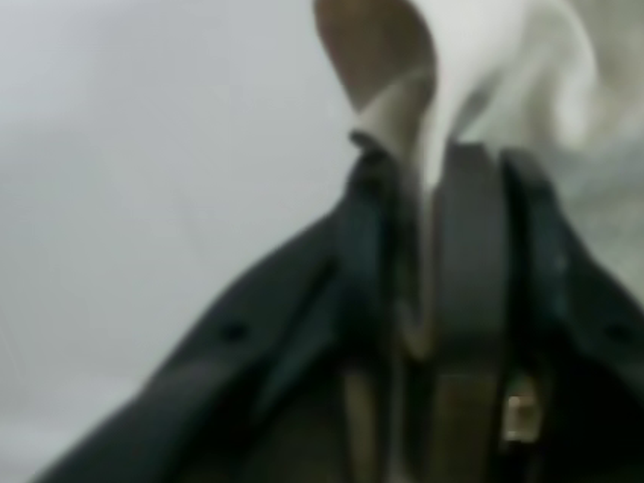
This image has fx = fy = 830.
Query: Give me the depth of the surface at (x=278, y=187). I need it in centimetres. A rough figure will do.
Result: Depth: 19 cm.
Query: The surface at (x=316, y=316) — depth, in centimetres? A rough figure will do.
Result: Close to 9 cm.
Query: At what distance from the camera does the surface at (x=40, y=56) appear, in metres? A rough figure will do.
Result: 0.21 m or so.
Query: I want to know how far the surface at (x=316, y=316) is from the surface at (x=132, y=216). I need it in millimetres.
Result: I'd say 134 mm.
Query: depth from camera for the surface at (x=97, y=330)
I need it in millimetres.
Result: It's 236 mm away.
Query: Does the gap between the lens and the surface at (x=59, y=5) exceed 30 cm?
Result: No.
